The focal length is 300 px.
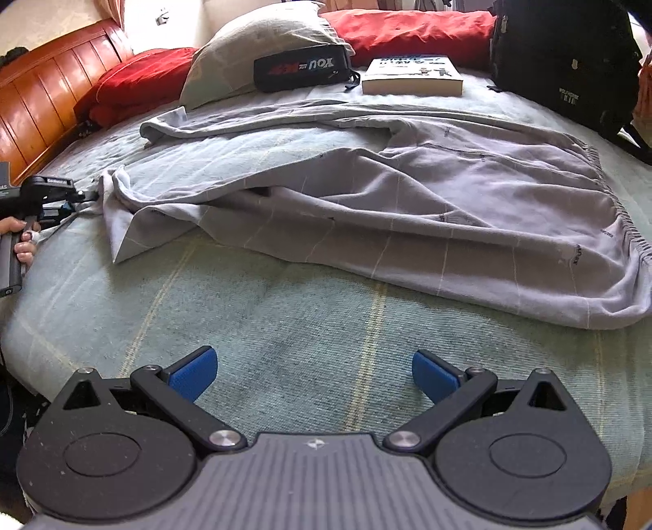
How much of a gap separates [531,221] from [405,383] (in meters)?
0.169

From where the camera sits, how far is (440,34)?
20.99 inches

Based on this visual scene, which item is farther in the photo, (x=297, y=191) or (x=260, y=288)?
(x=297, y=191)

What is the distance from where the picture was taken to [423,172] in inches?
9.73

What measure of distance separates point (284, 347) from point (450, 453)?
0.430 feet

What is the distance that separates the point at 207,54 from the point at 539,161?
773 millimetres

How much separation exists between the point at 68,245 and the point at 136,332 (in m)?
0.236

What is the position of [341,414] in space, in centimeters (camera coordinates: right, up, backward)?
(1.3, -6.8, -14.5)

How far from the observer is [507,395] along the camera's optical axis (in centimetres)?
7.5

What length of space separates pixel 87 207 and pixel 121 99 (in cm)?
71.6

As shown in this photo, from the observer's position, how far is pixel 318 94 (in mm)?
482

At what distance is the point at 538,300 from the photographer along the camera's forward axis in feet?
0.516

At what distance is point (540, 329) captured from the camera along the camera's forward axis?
0.490 ft

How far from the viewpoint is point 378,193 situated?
0.229m

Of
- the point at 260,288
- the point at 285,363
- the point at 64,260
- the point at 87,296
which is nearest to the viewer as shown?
the point at 285,363

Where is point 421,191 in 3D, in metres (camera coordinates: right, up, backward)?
(0.083, 0.070, -0.221)

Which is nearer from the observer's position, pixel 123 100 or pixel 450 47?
pixel 450 47

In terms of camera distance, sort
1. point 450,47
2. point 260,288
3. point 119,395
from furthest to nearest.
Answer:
point 450,47 → point 260,288 → point 119,395

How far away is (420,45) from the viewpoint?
554 millimetres

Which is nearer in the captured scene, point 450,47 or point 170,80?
point 450,47

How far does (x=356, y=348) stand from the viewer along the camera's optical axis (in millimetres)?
164

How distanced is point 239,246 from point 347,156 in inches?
4.65

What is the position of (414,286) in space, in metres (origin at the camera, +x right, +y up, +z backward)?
(0.060, -0.003, -0.180)
